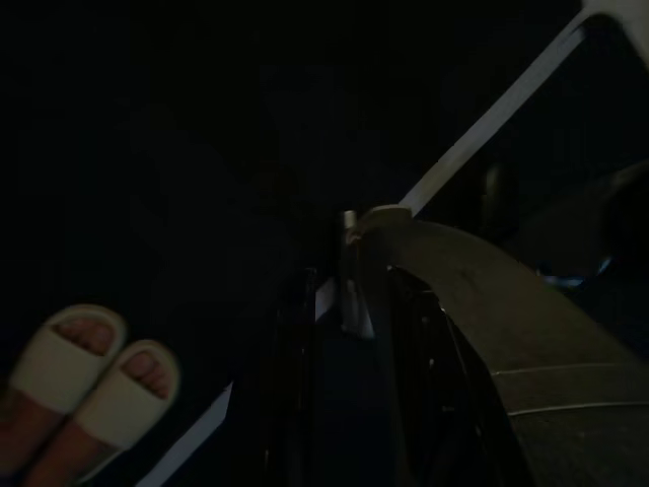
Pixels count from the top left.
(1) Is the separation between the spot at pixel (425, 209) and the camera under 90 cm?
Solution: yes
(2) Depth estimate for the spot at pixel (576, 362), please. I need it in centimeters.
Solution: ~11.4 cm
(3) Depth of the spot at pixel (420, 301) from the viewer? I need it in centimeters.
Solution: ~9.9 cm
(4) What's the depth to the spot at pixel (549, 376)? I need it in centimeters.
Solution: ~10.5 cm
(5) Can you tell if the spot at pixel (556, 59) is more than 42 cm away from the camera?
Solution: yes
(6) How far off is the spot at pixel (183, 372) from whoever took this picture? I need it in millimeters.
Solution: ~569 mm
